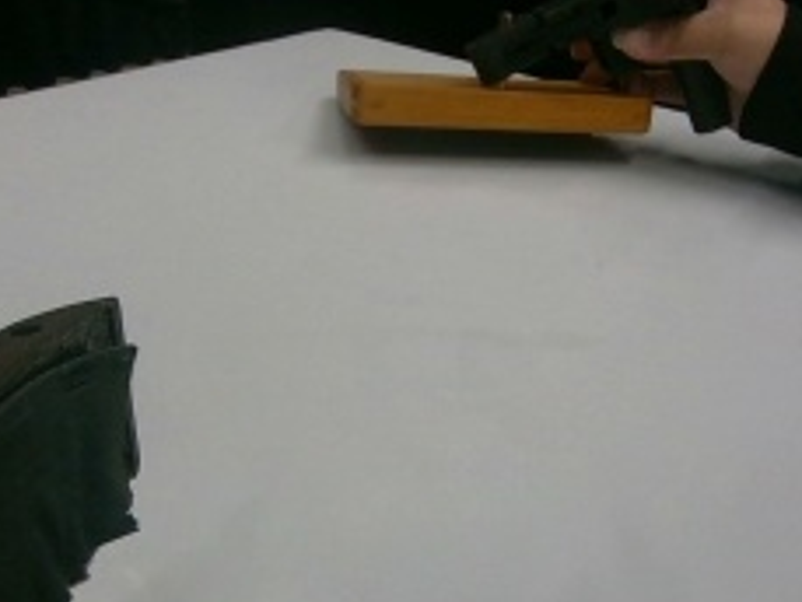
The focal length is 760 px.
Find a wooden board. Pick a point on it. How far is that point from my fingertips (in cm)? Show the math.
Where the fingertips would meet: pixel (499, 355), depth ≈ 11.4 cm
Wooden board: pixel (390, 99), depth ≈ 42.4 cm
Ahead = object depth − fingertip depth = 42.4 − 11.4 = 31.0 cm
Right of the fingertips ≈ -3.4 cm
Down from the fingertips ≈ -12.2 cm
Distance = √(ahead² + right² + down²) = √(31.0² + (-3.4)² + (-12.2)²) = 33.5 cm
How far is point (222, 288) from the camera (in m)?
0.297
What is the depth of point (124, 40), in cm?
224.5
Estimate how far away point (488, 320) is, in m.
0.296
